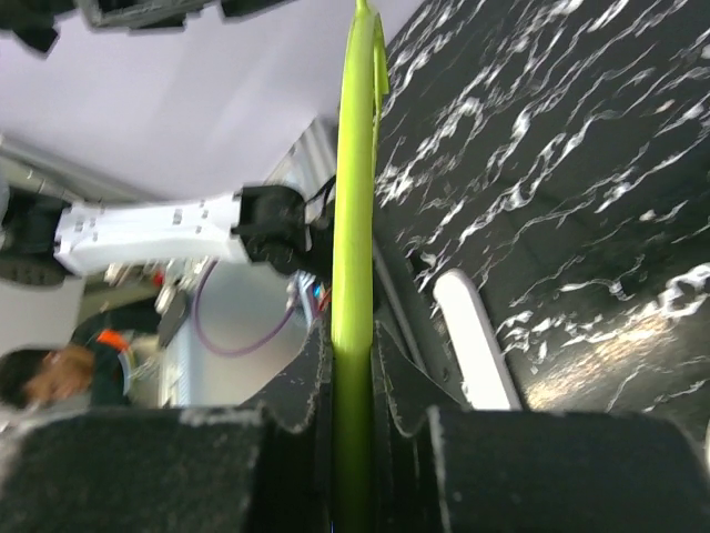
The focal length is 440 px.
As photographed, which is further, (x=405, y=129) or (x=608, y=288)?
(x=405, y=129)

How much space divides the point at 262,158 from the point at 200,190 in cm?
13.0

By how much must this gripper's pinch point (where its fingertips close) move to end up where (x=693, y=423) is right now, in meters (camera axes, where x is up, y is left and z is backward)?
(-0.073, -0.206, -0.113)

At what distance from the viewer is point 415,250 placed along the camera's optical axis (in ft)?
1.566

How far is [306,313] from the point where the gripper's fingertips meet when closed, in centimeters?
44.0

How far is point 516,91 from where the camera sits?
1.455 feet

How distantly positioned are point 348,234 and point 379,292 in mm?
372

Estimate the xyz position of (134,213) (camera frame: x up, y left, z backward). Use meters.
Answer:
(0.061, 0.238, -0.458)

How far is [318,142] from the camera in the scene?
27.69 inches

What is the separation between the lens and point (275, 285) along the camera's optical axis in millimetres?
661

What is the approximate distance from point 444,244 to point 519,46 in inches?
9.00

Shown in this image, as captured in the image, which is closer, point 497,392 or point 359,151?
point 359,151

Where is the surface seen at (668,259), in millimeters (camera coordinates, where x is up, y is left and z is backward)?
(8, -215, -299)

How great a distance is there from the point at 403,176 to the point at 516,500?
52.1 centimetres

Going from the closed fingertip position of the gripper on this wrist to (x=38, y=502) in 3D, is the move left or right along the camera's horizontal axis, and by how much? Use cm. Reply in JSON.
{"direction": "left", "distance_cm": 2.1}

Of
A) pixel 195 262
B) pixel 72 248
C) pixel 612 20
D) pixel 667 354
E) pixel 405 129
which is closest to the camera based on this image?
pixel 667 354

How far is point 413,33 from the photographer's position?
612 millimetres

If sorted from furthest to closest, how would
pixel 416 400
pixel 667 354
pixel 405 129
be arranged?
pixel 405 129 → pixel 667 354 → pixel 416 400

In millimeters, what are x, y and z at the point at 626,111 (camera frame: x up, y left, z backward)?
(131, -219, -352)

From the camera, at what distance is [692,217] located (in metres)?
0.295

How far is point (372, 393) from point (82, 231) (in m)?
0.452

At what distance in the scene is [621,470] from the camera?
31 millimetres

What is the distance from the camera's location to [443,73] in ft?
1.761

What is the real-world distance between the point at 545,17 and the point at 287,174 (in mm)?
447

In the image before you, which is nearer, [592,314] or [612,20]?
[592,314]

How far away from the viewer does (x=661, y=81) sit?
33.9 cm

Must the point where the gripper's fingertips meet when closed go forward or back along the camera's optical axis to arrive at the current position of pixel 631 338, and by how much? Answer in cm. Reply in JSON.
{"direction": "forward", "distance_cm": 15.0}
